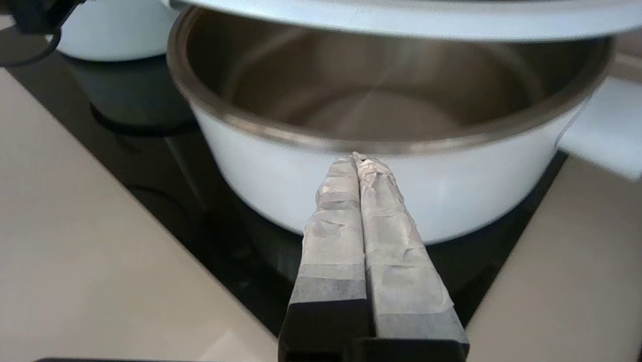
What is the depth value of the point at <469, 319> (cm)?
About 21 centimeters.
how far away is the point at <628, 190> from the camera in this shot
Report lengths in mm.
I'd say 257 millimeters.
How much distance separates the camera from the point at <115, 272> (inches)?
10 inches, roughly.
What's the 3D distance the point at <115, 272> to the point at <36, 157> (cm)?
They're about 20 centimeters apart.
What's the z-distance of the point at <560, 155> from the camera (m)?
Its depth is about 0.29 meters.
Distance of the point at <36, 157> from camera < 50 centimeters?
Yes
